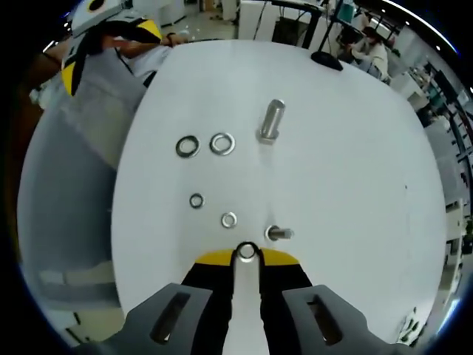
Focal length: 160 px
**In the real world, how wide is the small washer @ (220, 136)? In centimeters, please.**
about 3.4 centimeters

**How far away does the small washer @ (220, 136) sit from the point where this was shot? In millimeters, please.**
about 214 millimeters

